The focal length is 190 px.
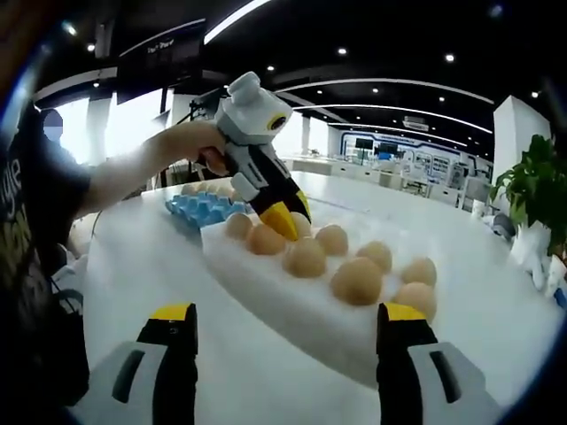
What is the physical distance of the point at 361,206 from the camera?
515 millimetres

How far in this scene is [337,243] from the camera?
19.4cm

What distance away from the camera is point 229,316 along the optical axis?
148 millimetres

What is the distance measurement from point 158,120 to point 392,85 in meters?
4.602

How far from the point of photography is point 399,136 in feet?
18.049

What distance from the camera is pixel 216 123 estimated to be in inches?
7.89

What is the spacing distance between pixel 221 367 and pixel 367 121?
281.58 inches

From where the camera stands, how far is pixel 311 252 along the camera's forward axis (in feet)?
0.539

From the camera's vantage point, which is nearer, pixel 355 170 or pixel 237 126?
pixel 237 126

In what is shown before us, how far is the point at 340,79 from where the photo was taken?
10.742 ft

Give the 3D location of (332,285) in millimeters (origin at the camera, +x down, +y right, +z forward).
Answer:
(52, 36, 138)

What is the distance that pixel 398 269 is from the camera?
15.4 cm

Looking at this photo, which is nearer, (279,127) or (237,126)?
(237,126)

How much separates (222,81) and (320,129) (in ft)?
11.775

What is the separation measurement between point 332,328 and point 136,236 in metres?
0.347

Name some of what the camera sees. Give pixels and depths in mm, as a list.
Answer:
- glossy white table (150, 266): 197 mm
- ridged blue egg tray (198, 210): 320 mm

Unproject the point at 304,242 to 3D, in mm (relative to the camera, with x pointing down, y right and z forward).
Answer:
(21, 16, 174)
